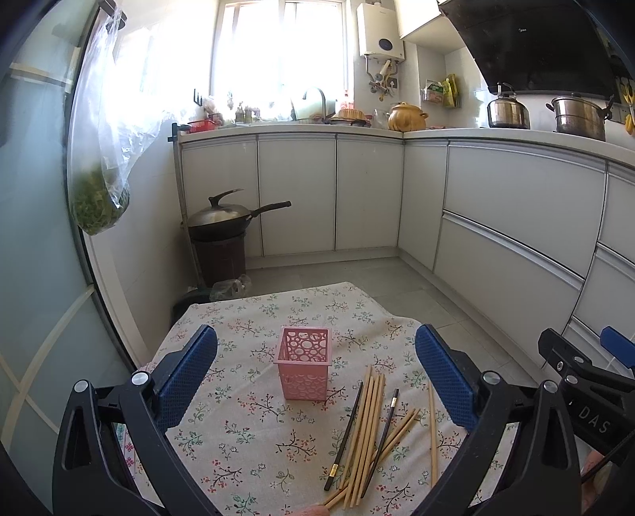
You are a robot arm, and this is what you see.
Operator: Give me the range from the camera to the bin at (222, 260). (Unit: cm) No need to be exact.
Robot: 99 centimetres
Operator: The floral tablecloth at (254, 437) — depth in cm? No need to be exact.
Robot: 27 centimetres
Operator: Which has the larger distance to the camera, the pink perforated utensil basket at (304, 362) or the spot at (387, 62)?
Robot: the spot at (387, 62)
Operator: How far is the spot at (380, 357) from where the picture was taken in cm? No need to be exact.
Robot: 42 centimetres
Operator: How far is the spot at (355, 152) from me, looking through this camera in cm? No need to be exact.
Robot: 119 centimetres
